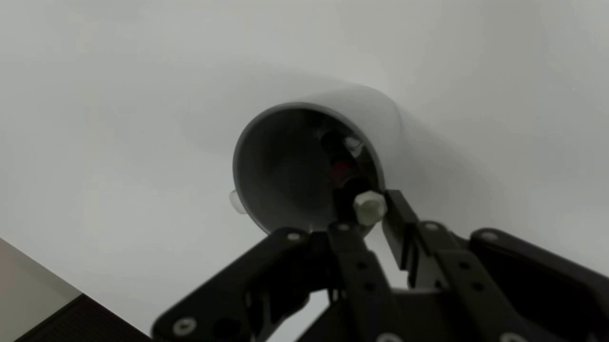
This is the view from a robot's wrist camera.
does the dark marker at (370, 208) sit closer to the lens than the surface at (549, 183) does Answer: yes
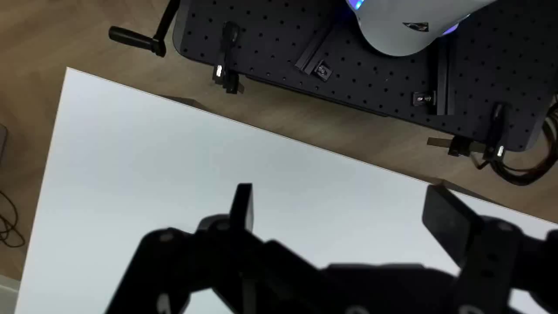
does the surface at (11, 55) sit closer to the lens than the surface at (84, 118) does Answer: no
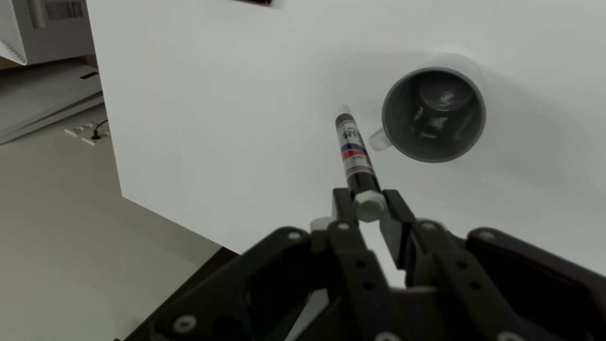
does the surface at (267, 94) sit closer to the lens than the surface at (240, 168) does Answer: yes
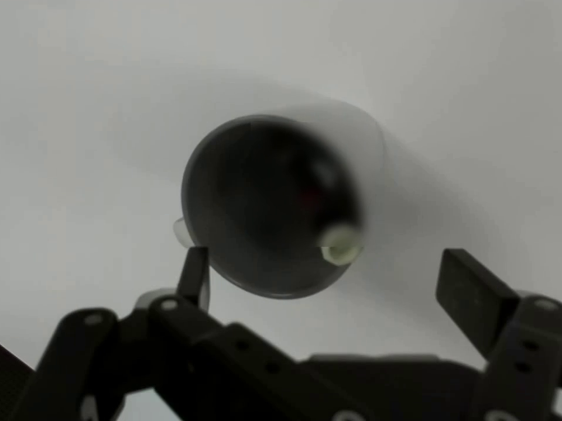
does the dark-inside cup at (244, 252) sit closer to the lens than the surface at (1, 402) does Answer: yes
